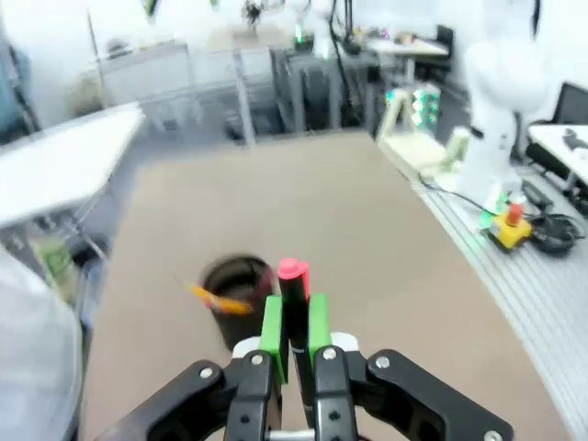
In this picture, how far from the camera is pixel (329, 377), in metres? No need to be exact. About 0.09m.
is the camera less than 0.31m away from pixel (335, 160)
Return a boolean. False
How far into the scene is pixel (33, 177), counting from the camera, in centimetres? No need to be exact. About 86cm.
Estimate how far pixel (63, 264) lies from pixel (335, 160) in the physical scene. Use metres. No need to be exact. About 1.51m.
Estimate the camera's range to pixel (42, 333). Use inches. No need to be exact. About 17in.
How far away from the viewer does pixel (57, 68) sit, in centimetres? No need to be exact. About 298cm.
